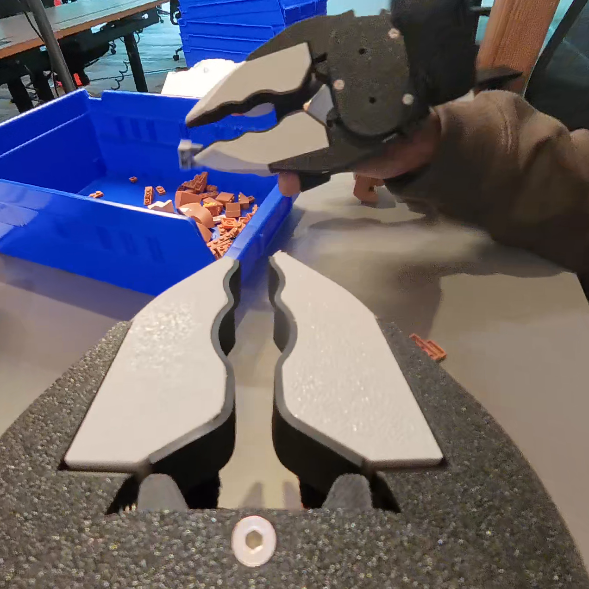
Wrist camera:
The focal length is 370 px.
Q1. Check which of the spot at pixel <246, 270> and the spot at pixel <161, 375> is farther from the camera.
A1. The spot at pixel <246, 270>.

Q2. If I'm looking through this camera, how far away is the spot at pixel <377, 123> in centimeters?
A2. Approximately 23.1 cm.

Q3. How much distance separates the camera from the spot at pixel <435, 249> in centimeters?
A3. Approximately 37.0 cm.

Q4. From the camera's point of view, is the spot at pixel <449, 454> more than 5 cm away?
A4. Yep.

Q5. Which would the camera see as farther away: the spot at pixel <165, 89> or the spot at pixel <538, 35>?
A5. The spot at pixel <538, 35>.

